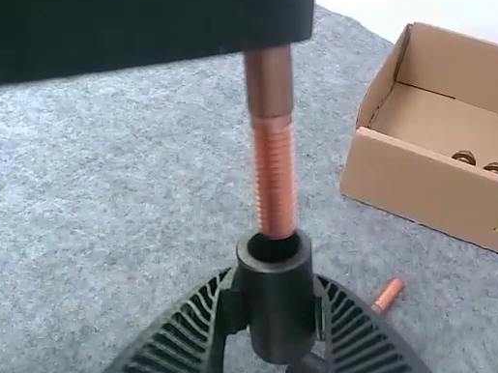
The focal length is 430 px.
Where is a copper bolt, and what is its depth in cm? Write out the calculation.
Pixel: (267, 67)
Edge pixels: (267, 50), (281, 237)
Span in pixels = sqrt((281 - 267)**2 + (237 - 50)**2) = 188 px
Physical span ~ 4.2 cm
Distance from the camera = focal length * physical span / span in pixels = 430 * 4.2 / 188 = 9.6 cm
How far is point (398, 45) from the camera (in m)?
0.406
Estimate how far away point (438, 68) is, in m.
0.442
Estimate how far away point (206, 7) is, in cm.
8.6
